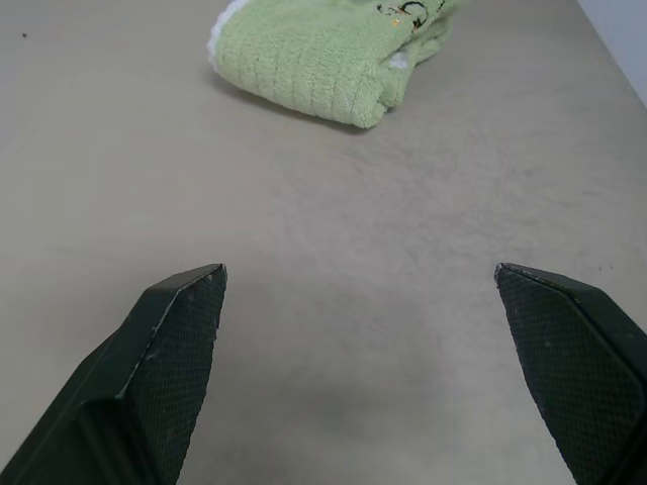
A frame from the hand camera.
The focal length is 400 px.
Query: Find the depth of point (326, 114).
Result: About 0.223 meters.
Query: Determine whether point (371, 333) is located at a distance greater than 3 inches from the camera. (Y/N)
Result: Y.
